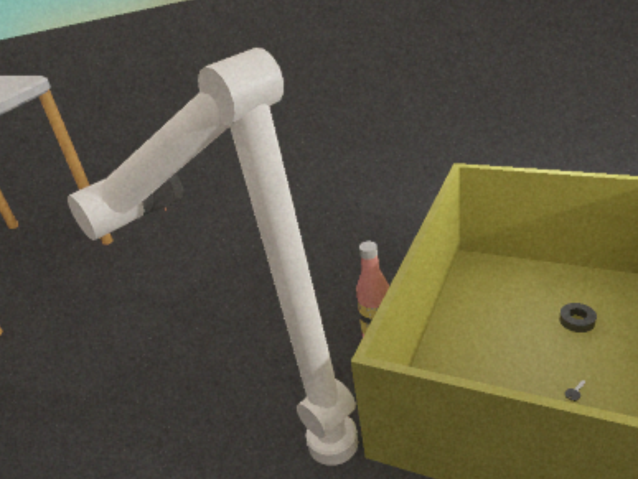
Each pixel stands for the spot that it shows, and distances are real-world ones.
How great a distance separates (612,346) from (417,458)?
44.0 centimetres

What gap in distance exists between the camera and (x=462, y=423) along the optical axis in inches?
29.38

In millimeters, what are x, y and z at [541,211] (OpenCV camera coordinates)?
(466, -58, 1167)

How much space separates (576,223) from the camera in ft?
3.771

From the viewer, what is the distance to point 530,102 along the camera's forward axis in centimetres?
196.3

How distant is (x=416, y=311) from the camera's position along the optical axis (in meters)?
1.014

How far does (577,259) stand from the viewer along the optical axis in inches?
46.99

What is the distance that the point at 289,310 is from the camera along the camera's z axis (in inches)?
29.32

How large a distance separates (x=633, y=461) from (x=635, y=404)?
0.917 ft

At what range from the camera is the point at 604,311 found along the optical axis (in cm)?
107.8

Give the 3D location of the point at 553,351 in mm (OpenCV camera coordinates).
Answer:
(428, 204, 1014)

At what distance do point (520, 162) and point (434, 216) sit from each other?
27.84 inches

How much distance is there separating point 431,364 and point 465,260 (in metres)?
0.328

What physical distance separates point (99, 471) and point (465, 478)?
0.598 m

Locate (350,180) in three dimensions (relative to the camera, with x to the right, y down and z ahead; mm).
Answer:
(96, -176, 1674)

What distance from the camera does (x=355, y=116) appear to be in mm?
2084

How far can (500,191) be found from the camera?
1181 millimetres
